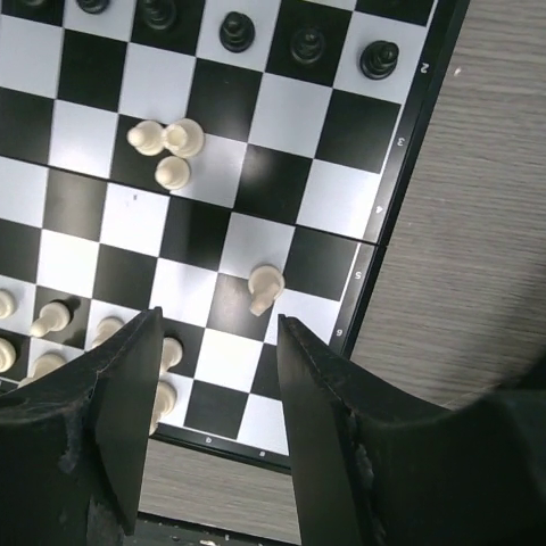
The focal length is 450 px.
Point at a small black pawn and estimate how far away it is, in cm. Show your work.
Location: (308, 40)
Edges: (308, 27), (308, 64)
Size in pixels = 64 - 27 = 37 px
Real size ≈ 1.5 cm
Distance from the camera = focal length × real size / size in pixels = 450 × 1.5 / 37 = 18.2 cm
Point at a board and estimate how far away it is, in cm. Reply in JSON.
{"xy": [2, 105], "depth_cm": 21.5}
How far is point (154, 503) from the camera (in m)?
0.292
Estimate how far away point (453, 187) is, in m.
0.218
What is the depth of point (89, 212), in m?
0.225
